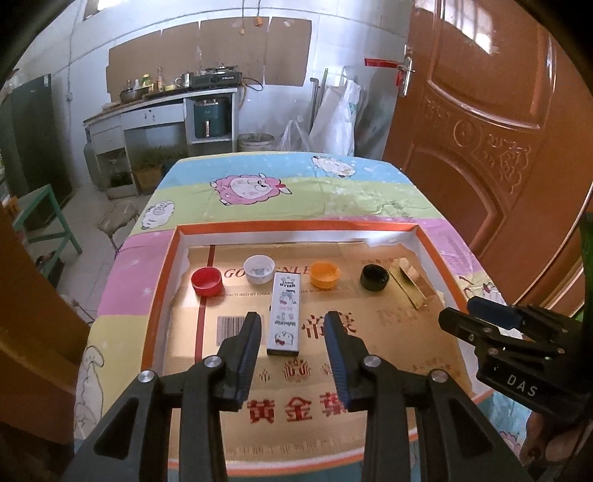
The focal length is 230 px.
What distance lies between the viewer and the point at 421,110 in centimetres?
61.7

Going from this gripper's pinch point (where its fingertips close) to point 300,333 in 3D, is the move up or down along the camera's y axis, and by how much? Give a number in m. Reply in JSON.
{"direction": "down", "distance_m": 0.027}

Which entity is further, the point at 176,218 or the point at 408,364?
the point at 176,218

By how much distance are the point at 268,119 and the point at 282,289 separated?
6.161ft

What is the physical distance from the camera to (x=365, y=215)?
0.329m

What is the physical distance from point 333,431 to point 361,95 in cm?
168.4

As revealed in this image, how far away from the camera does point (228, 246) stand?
0.253 m

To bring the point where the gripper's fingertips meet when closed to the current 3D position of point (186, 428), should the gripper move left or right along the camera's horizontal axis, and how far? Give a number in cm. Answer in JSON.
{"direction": "left", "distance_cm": 3.0}

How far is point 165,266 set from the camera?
0.623 ft

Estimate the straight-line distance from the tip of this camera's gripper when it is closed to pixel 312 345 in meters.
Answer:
0.062

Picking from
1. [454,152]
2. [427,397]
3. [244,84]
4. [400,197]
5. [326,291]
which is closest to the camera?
[427,397]

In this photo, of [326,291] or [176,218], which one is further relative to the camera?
[176,218]

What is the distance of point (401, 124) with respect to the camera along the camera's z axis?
0.752 meters

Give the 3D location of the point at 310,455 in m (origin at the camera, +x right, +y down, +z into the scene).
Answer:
(0.011, 0.141, 0.118)

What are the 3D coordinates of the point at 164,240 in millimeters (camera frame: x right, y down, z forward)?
(-165, -24, 254)

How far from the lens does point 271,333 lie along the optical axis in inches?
6.67

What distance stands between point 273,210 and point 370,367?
27.3cm

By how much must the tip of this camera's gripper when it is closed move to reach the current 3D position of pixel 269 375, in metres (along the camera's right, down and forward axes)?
(-0.019, 0.055, 0.028)

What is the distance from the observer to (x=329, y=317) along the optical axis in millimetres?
112

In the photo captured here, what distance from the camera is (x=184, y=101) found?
3.441 feet

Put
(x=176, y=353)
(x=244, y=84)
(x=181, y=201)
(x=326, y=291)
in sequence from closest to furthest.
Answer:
(x=176, y=353), (x=326, y=291), (x=181, y=201), (x=244, y=84)

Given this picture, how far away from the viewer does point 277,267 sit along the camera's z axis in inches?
9.33

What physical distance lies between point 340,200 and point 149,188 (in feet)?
5.547

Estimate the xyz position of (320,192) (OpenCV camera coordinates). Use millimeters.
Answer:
(42, -110, 362)

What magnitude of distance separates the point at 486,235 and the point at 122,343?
0.770 metres

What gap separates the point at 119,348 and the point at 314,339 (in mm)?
180

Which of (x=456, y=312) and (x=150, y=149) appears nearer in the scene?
(x=456, y=312)
